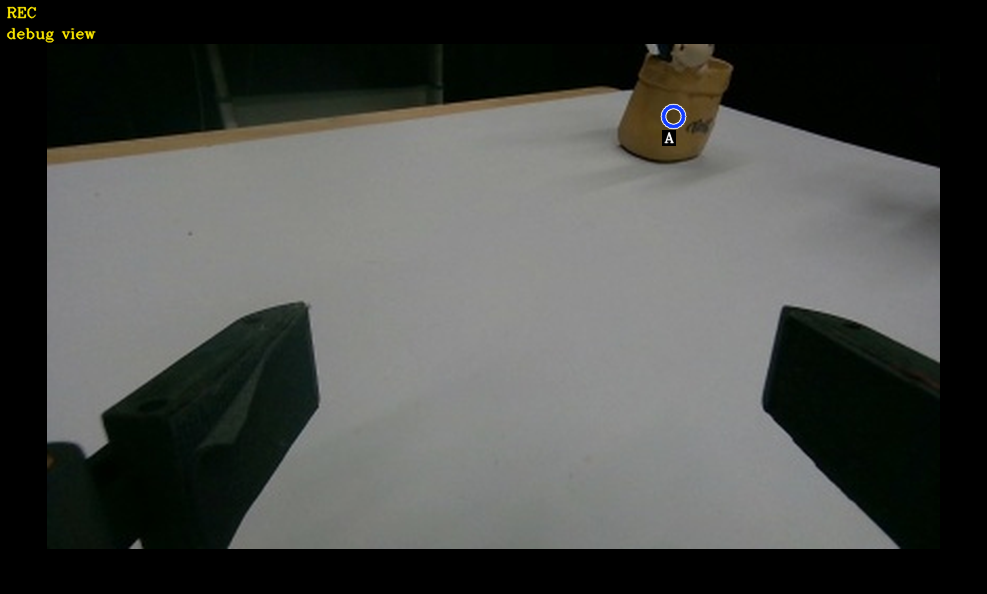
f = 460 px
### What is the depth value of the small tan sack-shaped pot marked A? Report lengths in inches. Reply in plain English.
Looking through the camera, the small tan sack-shaped pot marked A is about 15.0 in away.

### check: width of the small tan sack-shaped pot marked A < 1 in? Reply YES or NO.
NO

